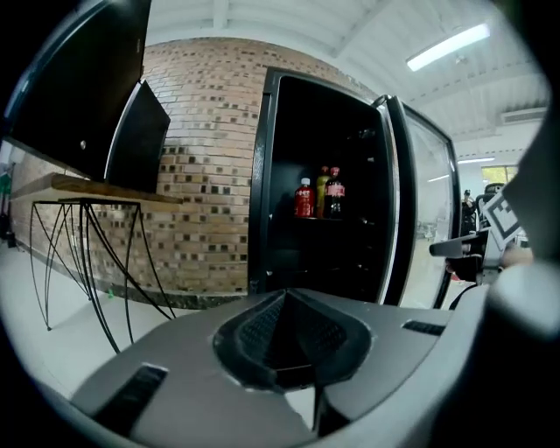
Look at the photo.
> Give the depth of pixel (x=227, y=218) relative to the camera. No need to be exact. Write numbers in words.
eighty centimetres
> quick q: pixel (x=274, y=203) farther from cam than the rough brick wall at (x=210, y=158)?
no
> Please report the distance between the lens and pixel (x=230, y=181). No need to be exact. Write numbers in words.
seventy-nine centimetres
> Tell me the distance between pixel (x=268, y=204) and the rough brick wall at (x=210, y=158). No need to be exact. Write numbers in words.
seventy-five centimetres
